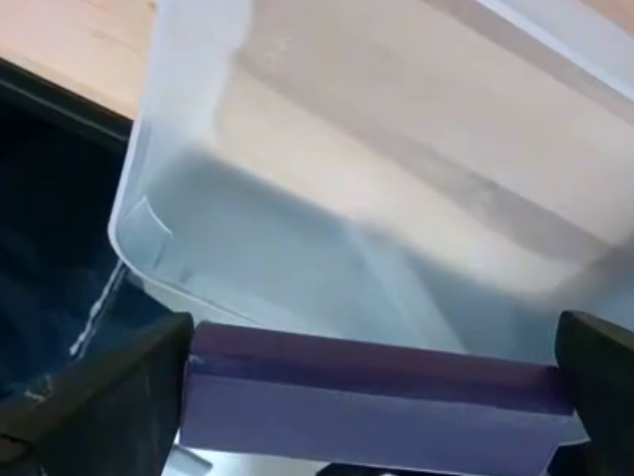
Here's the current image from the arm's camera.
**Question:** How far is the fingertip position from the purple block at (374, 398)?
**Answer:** 1.6 cm

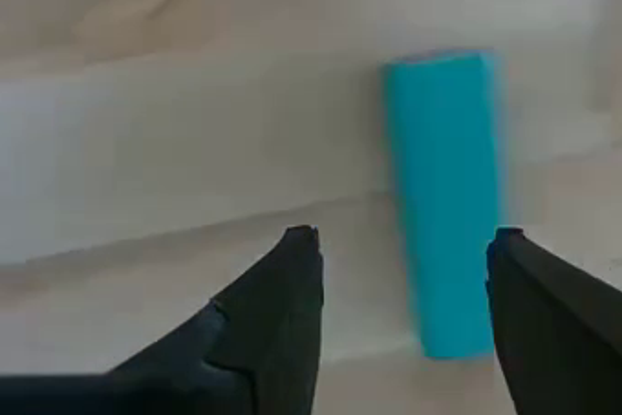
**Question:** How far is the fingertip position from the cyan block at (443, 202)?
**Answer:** 3.9 cm

